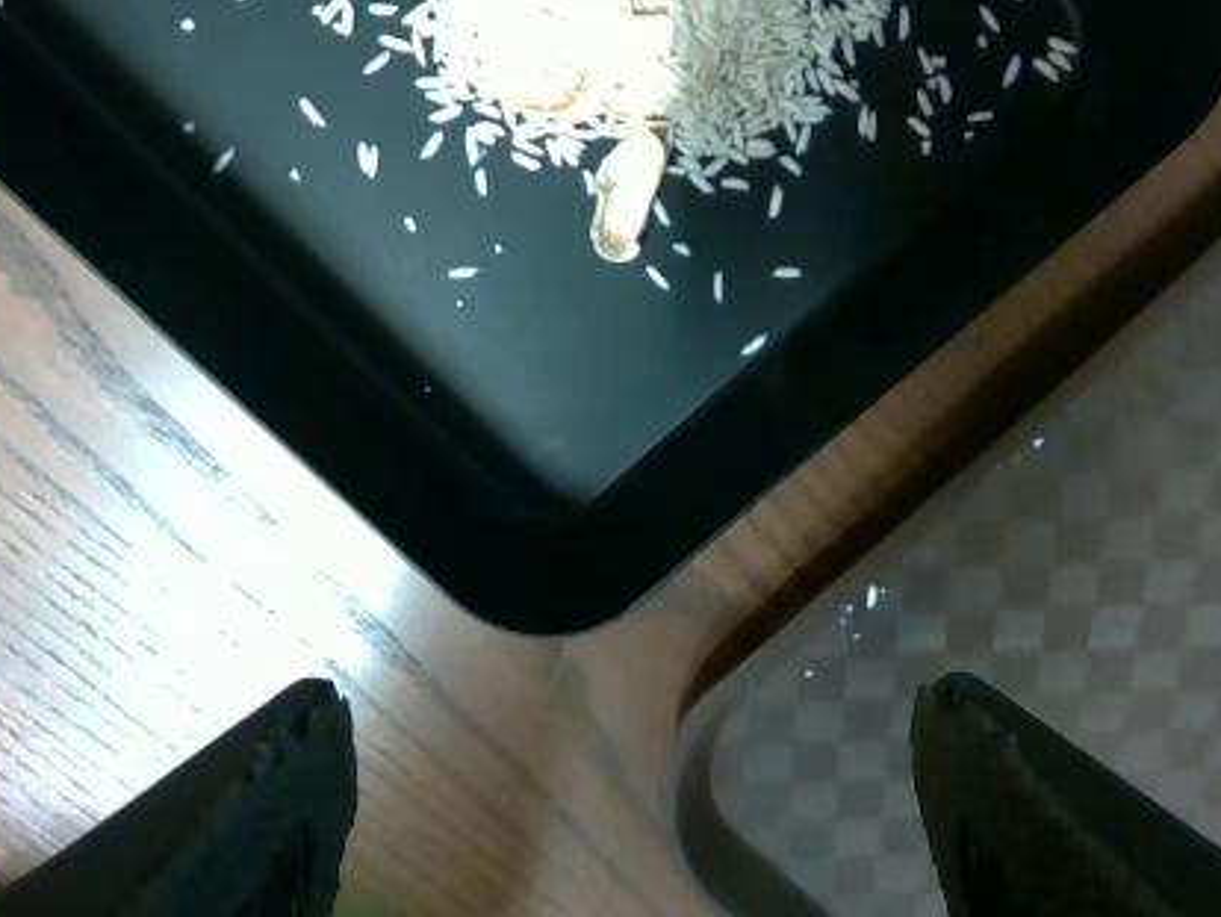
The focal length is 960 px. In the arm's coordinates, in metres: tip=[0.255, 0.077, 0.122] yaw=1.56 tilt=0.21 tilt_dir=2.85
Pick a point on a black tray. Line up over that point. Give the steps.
Black tray: at (544, 426)
Spot straight below the gripper: (589, 392)
Offset right in the image ~ -0.011 m
Offset up in the image ~ -0.008 m
Image right, in the arm's axes = (cos(yaw), sin(yaw)) = (cos(1.56), sin(1.56)) = (0.011, 1.000)
Image up, in the arm's axes = (-sin(yaw), cos(yaw)) = (-1.000, 0.011)
Move = offset right * image right + offset up * image up = -0.011 * (0.011, 1.000) + (-0.008) * (-1.000, 0.011) = (0.008, -0.011) m
Goal = tip + move = (0.255, 0.077) + (0.008, -0.011) = (0.263, 0.066) m
Length of the move = sqrt(0.008**2 + (-0.011)**2) = 0.014 m
Lined up already (within 0.02 m)? 0.014 < 0.02, so yes
